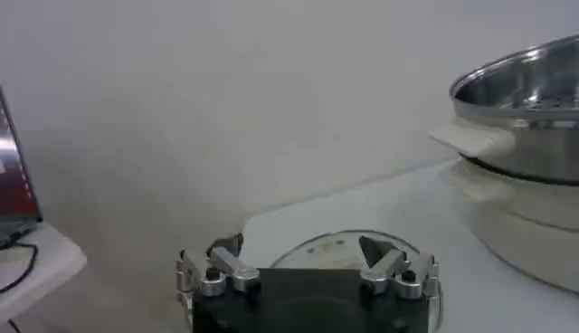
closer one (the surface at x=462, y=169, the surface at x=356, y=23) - the surface at x=462, y=169
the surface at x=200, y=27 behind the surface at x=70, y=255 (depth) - 6.9 in
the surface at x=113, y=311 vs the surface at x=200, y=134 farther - the surface at x=113, y=311
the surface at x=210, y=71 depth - 25.2 in
